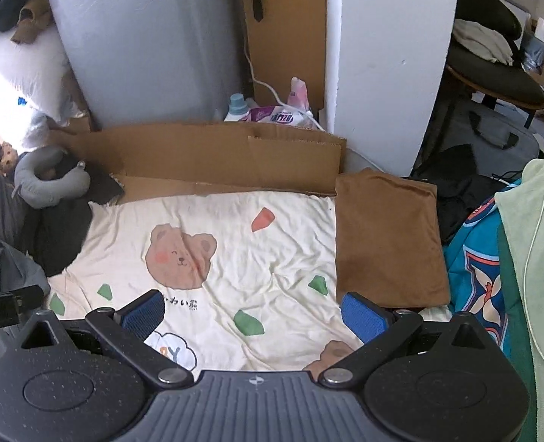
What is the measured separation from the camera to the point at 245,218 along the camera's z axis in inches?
28.13

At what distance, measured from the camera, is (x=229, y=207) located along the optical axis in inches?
29.19

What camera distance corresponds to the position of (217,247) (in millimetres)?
669

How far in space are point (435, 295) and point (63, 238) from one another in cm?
93.6

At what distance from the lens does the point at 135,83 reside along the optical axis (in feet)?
1.980

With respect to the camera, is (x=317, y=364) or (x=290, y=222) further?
(x=290, y=222)

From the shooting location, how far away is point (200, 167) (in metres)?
0.790

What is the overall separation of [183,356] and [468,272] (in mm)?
602

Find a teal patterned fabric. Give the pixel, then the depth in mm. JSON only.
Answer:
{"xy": [480, 258], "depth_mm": 401}

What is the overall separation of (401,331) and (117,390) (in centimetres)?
7.9

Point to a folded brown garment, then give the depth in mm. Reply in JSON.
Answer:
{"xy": [385, 235], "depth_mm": 553}

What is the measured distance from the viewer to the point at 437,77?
42.6cm

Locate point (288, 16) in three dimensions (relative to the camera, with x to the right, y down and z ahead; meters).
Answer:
(0.048, -0.546, 0.609)

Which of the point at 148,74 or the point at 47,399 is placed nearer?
the point at 47,399

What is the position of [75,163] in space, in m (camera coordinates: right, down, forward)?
(-0.647, -0.198, 0.756)

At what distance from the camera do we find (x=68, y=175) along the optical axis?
688 mm

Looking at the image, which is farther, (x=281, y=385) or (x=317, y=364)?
(x=317, y=364)

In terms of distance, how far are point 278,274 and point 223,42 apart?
23.97 inches

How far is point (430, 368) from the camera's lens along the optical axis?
5.6 centimetres
